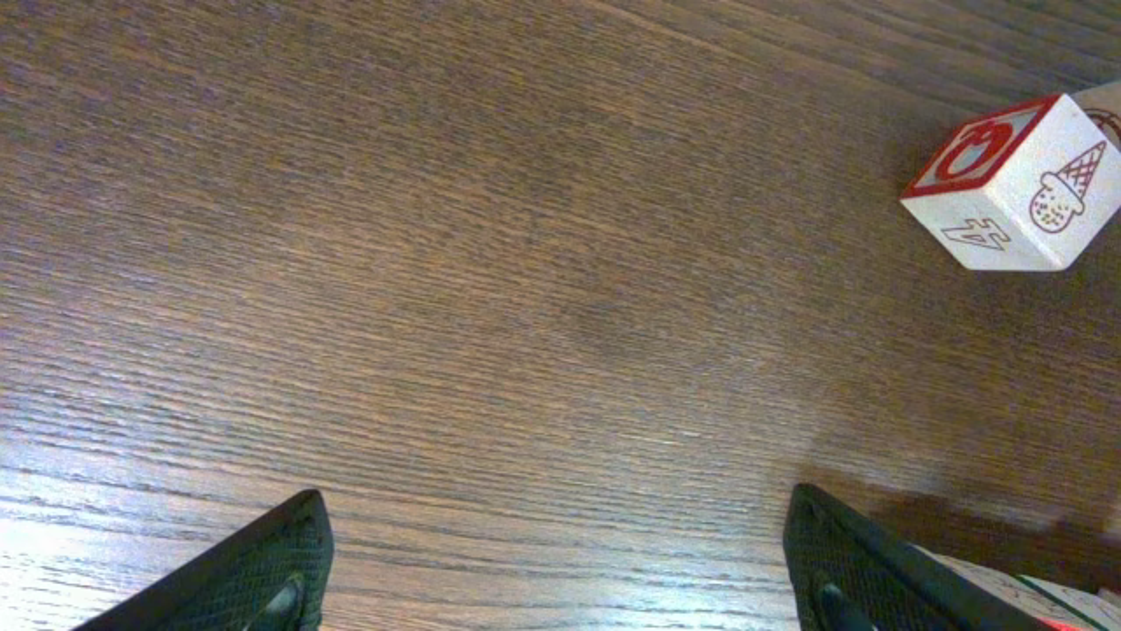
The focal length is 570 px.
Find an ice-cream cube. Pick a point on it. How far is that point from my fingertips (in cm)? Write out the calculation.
Where the fingertips would meet: at (556, 518), depth ≈ 9.5 cm
Ice-cream cube: at (1018, 184), depth ≈ 13.2 cm
Ahead = object depth − fingertip depth = 13.2 − 9.5 = 3.7 cm
Right of the fingertips ≈ 10.8 cm
Down from the fingertips ≈ -6.5 cm
Distance = √(ahead² + right² + down²) = √(3.7² + 10.8² + (-6.5)²) = 13.1 cm
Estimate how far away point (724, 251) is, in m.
0.156
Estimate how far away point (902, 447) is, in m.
0.168
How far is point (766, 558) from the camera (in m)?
0.166
